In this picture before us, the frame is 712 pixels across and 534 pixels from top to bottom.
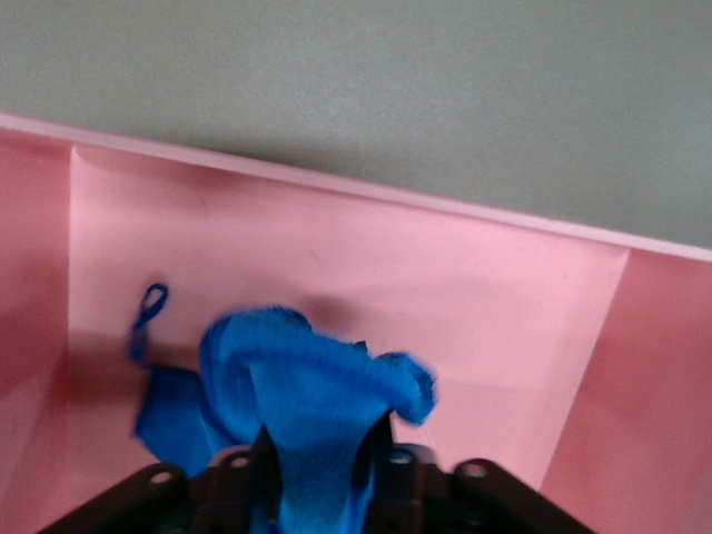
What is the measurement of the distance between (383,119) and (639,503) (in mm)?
239

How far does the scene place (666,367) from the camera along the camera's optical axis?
0.713 feet

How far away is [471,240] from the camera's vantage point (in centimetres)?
23.9

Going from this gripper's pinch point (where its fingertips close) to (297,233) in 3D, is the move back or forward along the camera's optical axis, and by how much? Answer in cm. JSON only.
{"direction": "forward", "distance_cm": 6.3}

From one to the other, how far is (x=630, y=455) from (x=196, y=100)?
0.948ft

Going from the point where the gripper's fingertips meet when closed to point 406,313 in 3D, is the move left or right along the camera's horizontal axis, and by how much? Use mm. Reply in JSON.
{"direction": "right", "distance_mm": 38}

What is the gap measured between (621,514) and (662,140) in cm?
20.4

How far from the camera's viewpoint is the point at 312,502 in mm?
127

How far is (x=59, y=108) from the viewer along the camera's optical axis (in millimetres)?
199

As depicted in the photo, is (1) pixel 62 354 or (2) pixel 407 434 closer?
(1) pixel 62 354

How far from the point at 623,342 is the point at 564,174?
101 mm

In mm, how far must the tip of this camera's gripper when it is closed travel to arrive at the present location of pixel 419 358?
106

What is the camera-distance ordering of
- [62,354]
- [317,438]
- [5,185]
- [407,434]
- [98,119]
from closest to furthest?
1. [317,438]
2. [5,185]
3. [98,119]
4. [62,354]
5. [407,434]

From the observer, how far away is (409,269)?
0.240 metres

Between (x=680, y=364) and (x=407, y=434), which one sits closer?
(x=680, y=364)

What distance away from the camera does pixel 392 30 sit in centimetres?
20.2

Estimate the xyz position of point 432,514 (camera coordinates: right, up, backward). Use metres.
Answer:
(0.018, -0.061, -0.105)

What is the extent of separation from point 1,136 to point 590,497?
34.2 centimetres

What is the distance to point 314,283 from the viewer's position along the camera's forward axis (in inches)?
9.28

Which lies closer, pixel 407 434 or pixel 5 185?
pixel 5 185

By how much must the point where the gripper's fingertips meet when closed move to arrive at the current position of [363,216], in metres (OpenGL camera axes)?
(0.013, 0.087, -0.064)

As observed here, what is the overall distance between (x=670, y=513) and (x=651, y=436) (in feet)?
0.114

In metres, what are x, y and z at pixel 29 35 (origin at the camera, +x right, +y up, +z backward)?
(-0.145, 0.103, -0.189)

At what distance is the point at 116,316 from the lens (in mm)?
233

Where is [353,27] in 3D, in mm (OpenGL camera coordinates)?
(-3, 113, -200)

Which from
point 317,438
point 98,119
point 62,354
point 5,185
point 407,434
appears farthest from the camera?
point 407,434

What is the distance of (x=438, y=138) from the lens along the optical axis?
0.722ft
